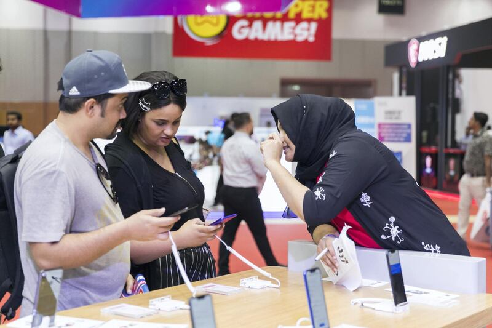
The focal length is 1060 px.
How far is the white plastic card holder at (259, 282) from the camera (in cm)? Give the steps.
Edge pixels: (239, 284), (279, 284)
Physical size ≈ 12.5 cm
Size in pixels = 279 - 239 = 40 px
Distance from the camera = focal length * physical size / size in pixels = 1060 * 12.5 / 40 = 331.2 cm
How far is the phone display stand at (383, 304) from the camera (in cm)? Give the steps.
Edge pixels: (350, 300), (409, 308)
Physical size ≈ 16.8 cm
Size in pixels = sqrt((409 - 350)^2 + (308 - 300)^2) = 60 px
Distance from the camera = focal length * physical size / size in pixels = 1060 * 16.8 / 60 = 296.8 cm
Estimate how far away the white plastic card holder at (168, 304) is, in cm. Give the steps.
Edge pixels: (148, 305), (188, 305)
Physical size ≈ 11.4 cm
Size in pixels = 188 - 148 = 40 px
Distance from the camera = focal length * physical size / size in pixels = 1060 * 11.4 / 40 = 302.1 cm
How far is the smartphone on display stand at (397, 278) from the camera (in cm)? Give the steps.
Edge pixels: (391, 250), (401, 305)
Physical size ≈ 16.0 cm
Size in pixels = sqrt((401 - 391)^2 + (305 - 250)^2) = 56 px
Distance from the camera = focal length * physical size / size in pixels = 1060 * 16.0 / 56 = 302.9 cm
